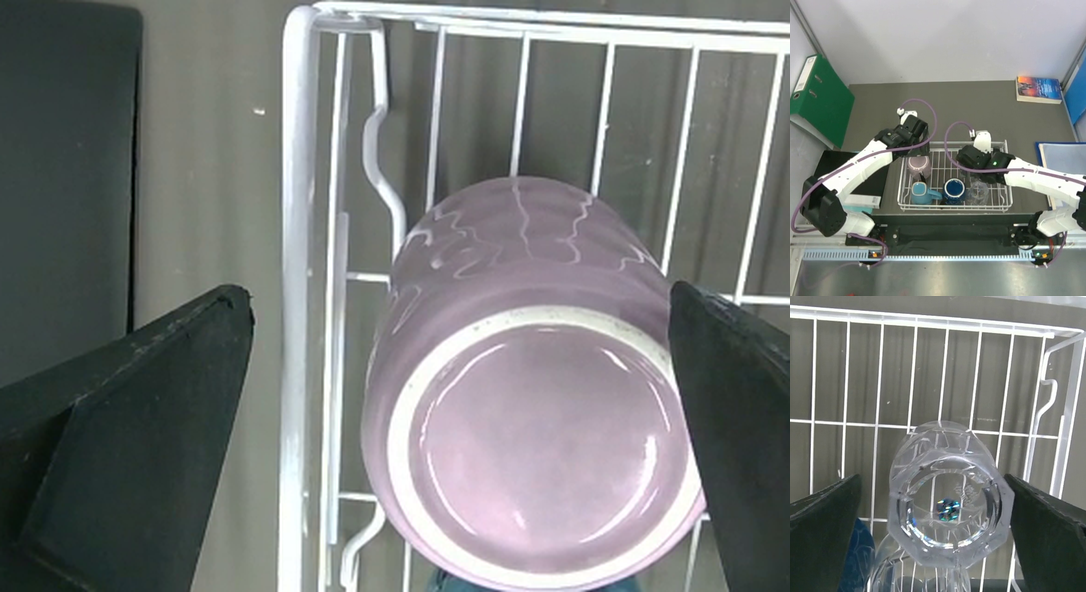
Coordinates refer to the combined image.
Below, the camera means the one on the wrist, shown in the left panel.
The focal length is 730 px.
Operator: How far apart sideways are the gripper tips and the pink mug at x=535, y=402, and in what direction, in centimetres?
Robot: right by 1.7 cm
